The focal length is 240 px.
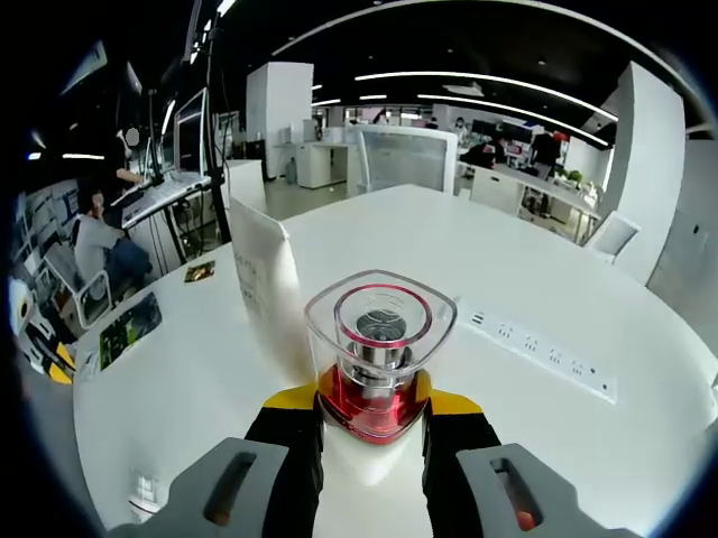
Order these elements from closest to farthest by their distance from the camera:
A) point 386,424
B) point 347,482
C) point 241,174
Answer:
1. point 386,424
2. point 347,482
3. point 241,174

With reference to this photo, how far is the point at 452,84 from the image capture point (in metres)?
3.719

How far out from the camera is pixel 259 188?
171.4 cm

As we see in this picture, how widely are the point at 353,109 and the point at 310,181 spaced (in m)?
2.729

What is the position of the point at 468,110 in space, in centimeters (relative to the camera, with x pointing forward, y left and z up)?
(399.4, -211.8, 384.4)

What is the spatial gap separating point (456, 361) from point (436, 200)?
62.4 cm

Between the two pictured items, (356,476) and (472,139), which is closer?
(356,476)

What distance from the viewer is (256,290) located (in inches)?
3.52

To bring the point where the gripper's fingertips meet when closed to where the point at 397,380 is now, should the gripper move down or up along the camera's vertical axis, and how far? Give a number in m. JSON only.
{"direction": "up", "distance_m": 0.022}

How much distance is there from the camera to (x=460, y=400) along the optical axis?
90mm

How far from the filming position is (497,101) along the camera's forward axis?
3.562 meters

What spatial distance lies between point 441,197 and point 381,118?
16.520 feet

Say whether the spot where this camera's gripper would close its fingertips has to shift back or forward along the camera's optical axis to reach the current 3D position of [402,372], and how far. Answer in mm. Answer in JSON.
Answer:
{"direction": "back", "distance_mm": 56}

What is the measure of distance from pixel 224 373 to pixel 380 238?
373 mm

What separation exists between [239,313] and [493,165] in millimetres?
2333

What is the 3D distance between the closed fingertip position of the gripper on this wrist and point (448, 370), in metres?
0.134

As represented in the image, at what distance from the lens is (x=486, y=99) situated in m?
3.648

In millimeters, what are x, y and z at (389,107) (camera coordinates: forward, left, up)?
(4489, -377, 4119)

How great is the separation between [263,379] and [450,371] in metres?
0.198

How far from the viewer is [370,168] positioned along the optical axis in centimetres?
103.0

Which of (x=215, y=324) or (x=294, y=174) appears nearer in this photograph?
(x=215, y=324)

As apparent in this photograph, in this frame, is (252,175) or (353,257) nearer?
(353,257)

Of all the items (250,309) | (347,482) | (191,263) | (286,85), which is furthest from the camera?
(286,85)

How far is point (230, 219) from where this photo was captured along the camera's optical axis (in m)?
0.092

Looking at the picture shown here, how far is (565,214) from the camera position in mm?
2869

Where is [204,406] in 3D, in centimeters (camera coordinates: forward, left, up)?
(17.2, 17.3, -12.8)

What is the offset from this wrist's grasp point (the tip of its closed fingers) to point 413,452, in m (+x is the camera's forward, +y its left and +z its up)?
(0.036, -0.023, -0.091)
